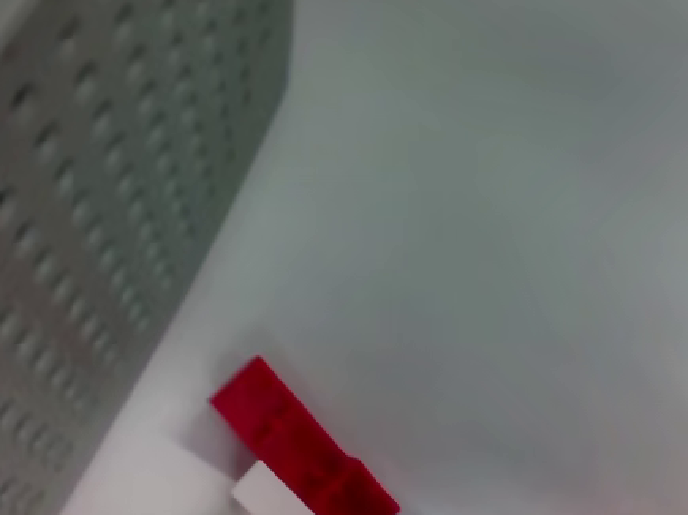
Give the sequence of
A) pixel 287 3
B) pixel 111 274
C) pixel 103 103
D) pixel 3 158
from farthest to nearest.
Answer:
pixel 287 3 → pixel 111 274 → pixel 103 103 → pixel 3 158

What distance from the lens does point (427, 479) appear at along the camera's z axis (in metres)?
0.232

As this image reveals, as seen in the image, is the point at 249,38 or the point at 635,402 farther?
the point at 635,402

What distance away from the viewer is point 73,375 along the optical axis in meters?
0.177

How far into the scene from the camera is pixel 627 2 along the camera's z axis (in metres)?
0.282

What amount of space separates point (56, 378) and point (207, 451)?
69 millimetres

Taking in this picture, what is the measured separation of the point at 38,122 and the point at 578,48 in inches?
7.55

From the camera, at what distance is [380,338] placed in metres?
0.242

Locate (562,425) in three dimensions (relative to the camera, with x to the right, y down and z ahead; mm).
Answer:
(54, 41, 238)

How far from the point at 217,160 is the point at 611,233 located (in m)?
0.110

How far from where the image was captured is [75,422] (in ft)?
0.624

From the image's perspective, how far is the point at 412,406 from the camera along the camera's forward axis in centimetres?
23.7

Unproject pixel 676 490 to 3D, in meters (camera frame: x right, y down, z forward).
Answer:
(0.080, 0.056, 0.235)

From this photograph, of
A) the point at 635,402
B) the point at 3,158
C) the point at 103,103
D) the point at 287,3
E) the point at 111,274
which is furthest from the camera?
the point at 635,402

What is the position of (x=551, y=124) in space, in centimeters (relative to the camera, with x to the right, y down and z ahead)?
(5.8, -3.7, 26.6)

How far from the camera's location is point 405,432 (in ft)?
0.772

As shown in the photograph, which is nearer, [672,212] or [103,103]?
[103,103]

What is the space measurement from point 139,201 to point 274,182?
0.086 m

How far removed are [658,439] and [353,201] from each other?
3.82 inches

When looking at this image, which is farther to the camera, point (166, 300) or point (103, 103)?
point (166, 300)

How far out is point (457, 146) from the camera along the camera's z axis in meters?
0.262

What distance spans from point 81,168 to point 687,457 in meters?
0.168

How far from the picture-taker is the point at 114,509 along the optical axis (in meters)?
0.226
